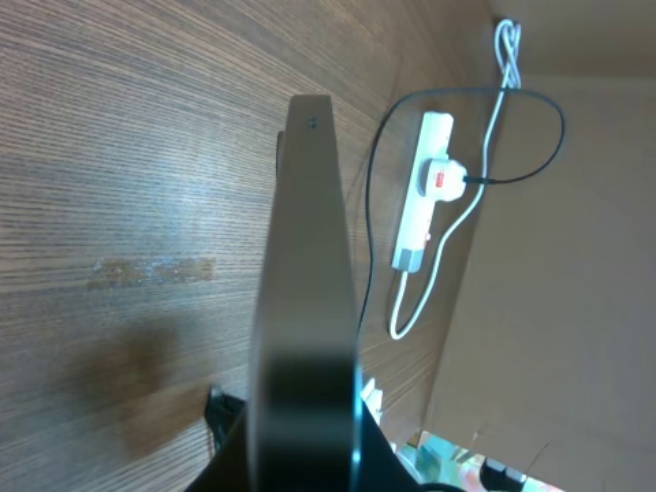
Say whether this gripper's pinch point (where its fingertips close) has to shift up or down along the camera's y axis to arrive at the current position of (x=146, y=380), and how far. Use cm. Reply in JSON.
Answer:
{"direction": "down", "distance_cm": 5.1}

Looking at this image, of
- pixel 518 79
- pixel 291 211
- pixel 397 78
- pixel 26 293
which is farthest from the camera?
pixel 518 79

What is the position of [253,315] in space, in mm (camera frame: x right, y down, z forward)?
(-60, 55, 351)

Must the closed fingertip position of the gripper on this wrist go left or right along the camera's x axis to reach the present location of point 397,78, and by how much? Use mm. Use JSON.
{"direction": "right", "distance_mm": 77}

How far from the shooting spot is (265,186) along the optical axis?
32.7 cm

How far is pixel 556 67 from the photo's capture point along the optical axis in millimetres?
817

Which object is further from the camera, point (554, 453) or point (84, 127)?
point (554, 453)

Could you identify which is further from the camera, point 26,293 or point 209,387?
point 209,387

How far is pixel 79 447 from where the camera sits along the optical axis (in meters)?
0.241

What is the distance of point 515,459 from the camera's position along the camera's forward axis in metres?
0.910

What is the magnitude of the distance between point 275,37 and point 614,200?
2.459 feet

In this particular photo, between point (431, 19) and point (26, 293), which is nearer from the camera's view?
point (26, 293)

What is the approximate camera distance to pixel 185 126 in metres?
0.251

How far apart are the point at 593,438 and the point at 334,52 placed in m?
0.850

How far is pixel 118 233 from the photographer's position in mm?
230

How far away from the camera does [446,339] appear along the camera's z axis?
3.160ft

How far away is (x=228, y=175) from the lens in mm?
291

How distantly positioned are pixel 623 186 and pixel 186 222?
0.812m

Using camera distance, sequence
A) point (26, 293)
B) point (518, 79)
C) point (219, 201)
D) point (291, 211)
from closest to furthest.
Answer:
1. point (291, 211)
2. point (26, 293)
3. point (219, 201)
4. point (518, 79)

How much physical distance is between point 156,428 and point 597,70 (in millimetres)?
885

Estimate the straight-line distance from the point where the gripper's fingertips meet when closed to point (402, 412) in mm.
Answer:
790

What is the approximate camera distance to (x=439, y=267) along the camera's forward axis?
779mm

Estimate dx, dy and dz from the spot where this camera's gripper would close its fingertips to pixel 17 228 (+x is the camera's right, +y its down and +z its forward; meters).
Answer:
(-0.131, -0.041, 0.091)

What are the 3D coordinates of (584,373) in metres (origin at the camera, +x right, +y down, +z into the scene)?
(0.473, 0.237, 0.838)

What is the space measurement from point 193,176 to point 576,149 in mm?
796

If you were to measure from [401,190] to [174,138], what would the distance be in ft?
1.143

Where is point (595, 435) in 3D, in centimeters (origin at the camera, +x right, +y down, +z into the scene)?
(49.1, 34.9, 83.5)
